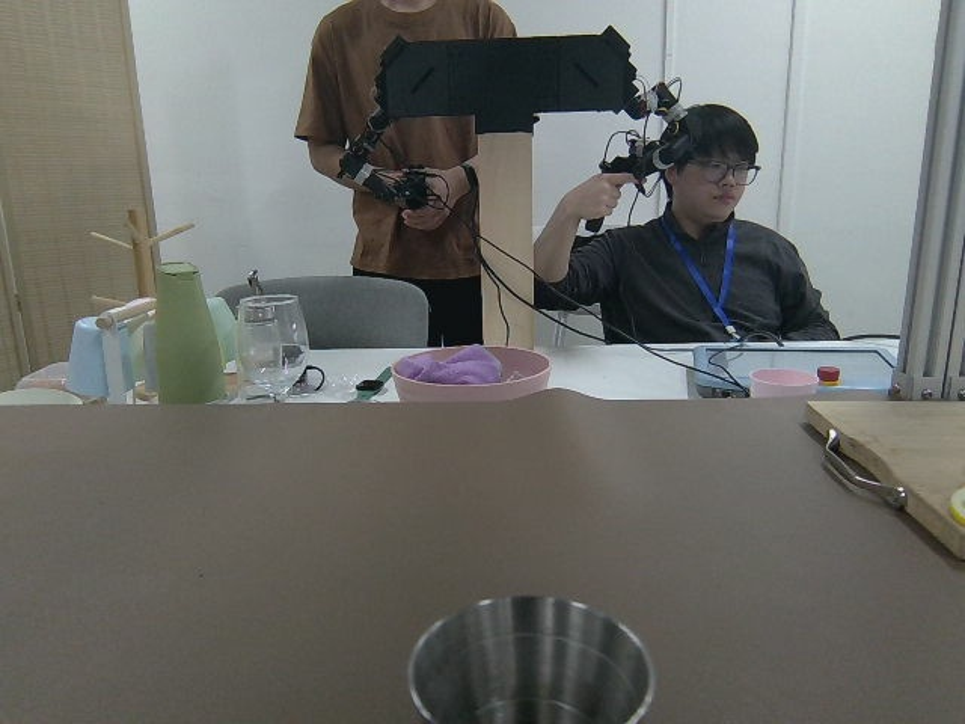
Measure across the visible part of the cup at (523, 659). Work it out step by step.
Real span ≈ 10.1 cm
Opposite edges: (410, 659), (649, 659)
Span in pixels = 649 - 410 = 239 px
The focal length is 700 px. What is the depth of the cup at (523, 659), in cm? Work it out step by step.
Depth = focal length × real span / span in pixels = 700 × 10.1 / 239 = 29.6 cm
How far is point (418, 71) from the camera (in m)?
1.175
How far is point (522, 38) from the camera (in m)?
1.151
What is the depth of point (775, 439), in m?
0.568
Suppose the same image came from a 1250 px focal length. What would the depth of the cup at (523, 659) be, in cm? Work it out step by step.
Depth = focal length × real span / span in pixels = 1250 × 10.1 / 239 = 52.8 cm
